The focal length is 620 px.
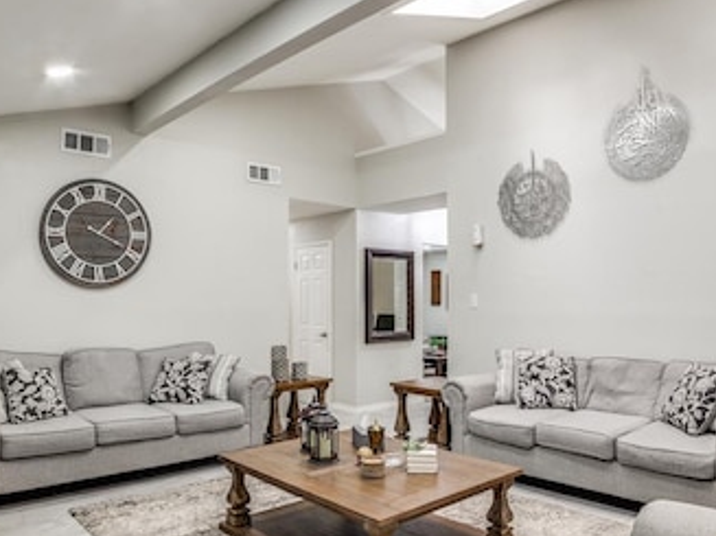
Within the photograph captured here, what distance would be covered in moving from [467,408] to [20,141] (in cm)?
378

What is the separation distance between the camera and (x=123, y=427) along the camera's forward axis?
13.0ft

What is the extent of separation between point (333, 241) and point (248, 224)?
1.38 m

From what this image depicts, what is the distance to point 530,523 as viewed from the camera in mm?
3240

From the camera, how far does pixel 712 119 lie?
392cm

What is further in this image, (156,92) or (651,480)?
(156,92)

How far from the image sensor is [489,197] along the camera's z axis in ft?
17.2

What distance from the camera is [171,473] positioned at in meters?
4.32

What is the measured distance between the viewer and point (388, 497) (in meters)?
2.58

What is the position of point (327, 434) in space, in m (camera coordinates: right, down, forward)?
(-0.15, 0.85, 3.12)

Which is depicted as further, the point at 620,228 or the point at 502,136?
the point at 502,136

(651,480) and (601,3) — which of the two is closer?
(651,480)

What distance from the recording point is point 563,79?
15.6 feet

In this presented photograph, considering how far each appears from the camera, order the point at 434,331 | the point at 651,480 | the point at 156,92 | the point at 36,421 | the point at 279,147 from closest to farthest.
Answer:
the point at 651,480, the point at 36,421, the point at 156,92, the point at 279,147, the point at 434,331

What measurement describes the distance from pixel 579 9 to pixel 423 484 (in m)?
3.76

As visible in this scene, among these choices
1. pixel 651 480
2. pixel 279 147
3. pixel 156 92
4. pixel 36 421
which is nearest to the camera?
pixel 651 480

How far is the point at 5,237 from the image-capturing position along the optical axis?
183 inches

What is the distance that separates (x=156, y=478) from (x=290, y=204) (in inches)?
124

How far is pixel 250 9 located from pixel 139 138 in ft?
7.94

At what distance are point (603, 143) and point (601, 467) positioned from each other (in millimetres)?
2342

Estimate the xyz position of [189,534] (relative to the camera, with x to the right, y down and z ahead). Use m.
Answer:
(-0.86, 1.39, 3.19)

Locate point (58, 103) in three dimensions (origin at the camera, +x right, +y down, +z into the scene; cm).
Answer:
(-211, -115, 457)

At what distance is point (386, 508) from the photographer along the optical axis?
245 centimetres
